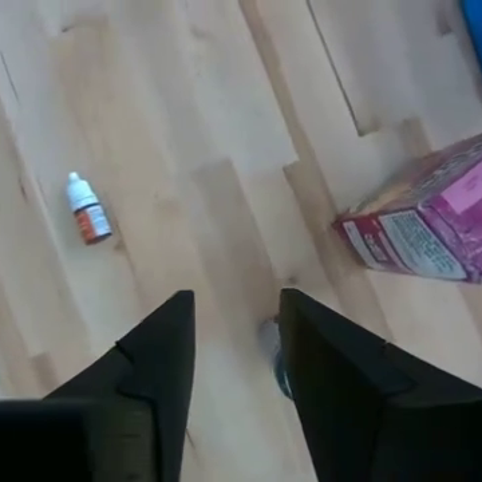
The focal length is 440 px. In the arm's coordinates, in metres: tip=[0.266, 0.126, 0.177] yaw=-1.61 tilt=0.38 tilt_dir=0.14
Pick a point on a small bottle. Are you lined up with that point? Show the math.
Small bottle: at (87, 208)
Going straight down, the gripper lands at: (239, 272)
Error right in the picture ≈ -0.098 m
Error up in the picture ≈ 0.042 m
Picture right, in the arm's axes = (cos(yaw), sin(yaw)) = (cos(-1.61), sin(-1.61)) = (-0.039, -0.999)
Picture up, in the arm's axes = (-sin(yaw), cos(yaw)) = (0.999, -0.039)
Move = error right * picture right + error up * picture up = -0.098 * (-0.039, -0.999) + 0.042 * (0.999, -0.039) = (0.046, 0.096) m
Target = tip + move = (0.266, 0.126) + (0.046, 0.096) = (0.312, 0.222) m
Length of the move = sqrt(0.046^2 + 0.096^2) = 0.106 m
Lined up (within 0.02 m)? 0.106 >= 0.02, so no
